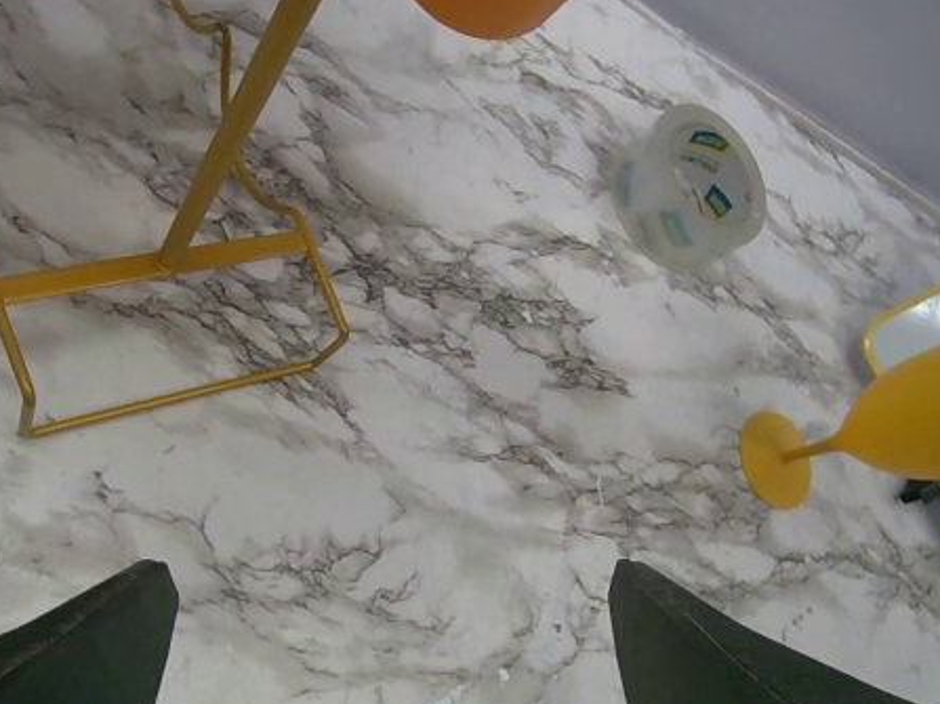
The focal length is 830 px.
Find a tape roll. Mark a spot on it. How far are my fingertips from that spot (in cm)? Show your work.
Where the fingertips would meet: at (392, 579), depth ≈ 14.9 cm
Tape roll: at (663, 181), depth ≈ 55.6 cm
Forward = object depth − fingertip depth = 55.6 − 14.9 = 40.7 cm
Right of the fingertips ≈ 16.5 cm
Down from the fingertips ≈ -21.8 cm
Distance = √(forward² + right² + down²) = √(40.7² + 16.5² + (-21.8)²) = 49.0 cm
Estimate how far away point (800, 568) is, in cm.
59.8
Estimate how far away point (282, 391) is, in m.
0.437
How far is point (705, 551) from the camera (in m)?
0.556
